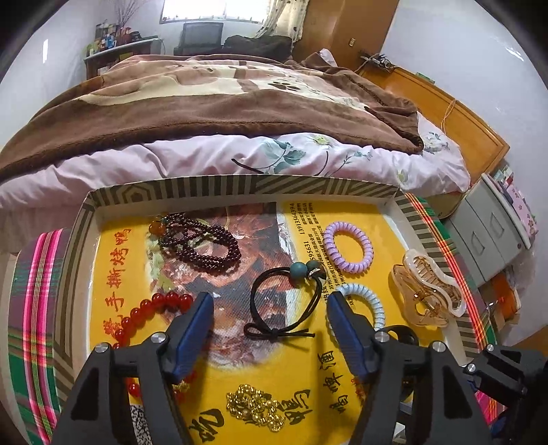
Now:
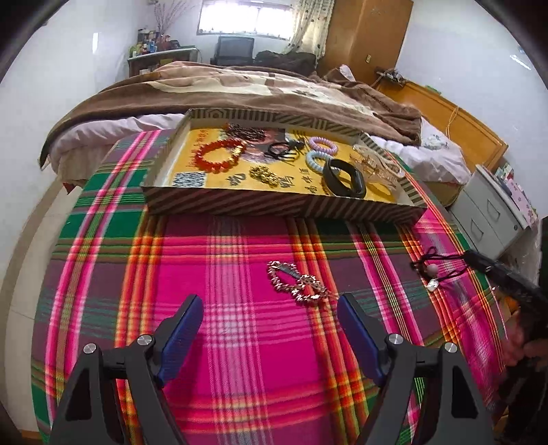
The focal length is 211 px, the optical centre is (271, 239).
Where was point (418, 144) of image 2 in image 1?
[421, 150]
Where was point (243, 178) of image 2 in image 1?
[219, 422]
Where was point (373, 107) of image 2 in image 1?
[362, 99]
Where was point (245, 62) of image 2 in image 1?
[212, 49]
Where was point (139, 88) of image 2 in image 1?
[68, 109]
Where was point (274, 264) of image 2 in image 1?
out of view
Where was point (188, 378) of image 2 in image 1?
out of view
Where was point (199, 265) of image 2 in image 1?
out of view
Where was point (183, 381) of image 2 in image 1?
out of view
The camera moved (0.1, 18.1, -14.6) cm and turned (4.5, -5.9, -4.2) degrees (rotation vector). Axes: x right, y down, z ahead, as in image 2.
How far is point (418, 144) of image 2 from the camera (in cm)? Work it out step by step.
Same point in image 1: (421, 150)
Lens distortion: too large to triangulate
Estimated depth: about 72.7 cm
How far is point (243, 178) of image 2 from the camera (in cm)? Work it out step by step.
Same point in image 1: (219, 422)
Lens distortion: too large to triangulate
Estimated depth: about 22.7 cm
